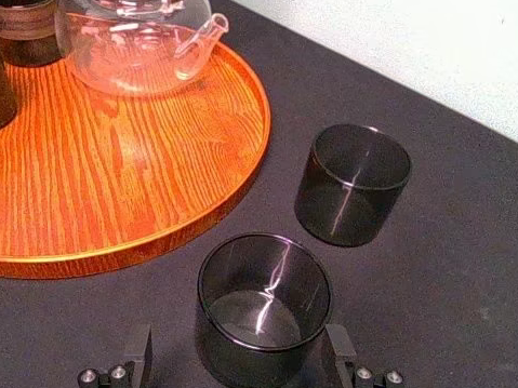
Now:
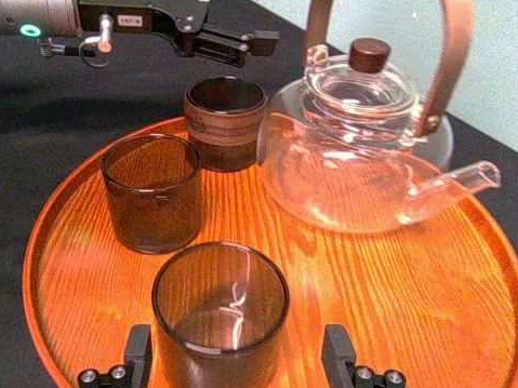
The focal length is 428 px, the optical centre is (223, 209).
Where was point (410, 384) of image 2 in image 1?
[188, 183]
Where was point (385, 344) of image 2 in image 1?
[171, 163]
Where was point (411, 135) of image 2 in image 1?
[166, 3]
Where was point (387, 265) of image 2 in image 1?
[175, 114]
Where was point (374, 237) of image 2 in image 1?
[166, 97]
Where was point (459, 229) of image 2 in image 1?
[231, 83]
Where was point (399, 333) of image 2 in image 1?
[182, 155]
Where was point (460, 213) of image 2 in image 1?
[233, 73]
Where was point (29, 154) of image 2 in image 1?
out of view
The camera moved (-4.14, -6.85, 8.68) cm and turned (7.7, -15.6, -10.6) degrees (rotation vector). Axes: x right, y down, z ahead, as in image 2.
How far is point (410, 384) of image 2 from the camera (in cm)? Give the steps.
In image 1: (188, 183)
Lens distortion: small
Without the rotation = (188, 183) rotated by (-7.7, 15.6, 10.6) degrees = (305, 246)
Disparity in y = 246 − 384 = -138 px
Pixels from centre = 246 − 209 = 37 px
Depth = (focal length × move down − pixels from centre × move ahead) / disparity = (428 × (-6.85) − 37 × 8.68) / (-138) = (-2931.8 − 321.16) / (-138) = -3252.96 / (-138) = 23.6 cm
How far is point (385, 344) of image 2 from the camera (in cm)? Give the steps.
In image 1: (171, 163)
Lens distortion: small
Without the rotation = (171, 163) rotated by (-7.7, 15.6, 10.6) degrees = (292, 223)
Disparity in y = 223 − 344 = -121 px
Pixels from centre = 223 − 209 = 14 px
Depth = (focal length × move down − pixels from centre × move ahead) / disparity = (428 × (-6.85) − 14 × 8.68) / (-121) = (-2931.8 − 121.52) / (-121) = -3053.32 / (-121) = 25.2 cm
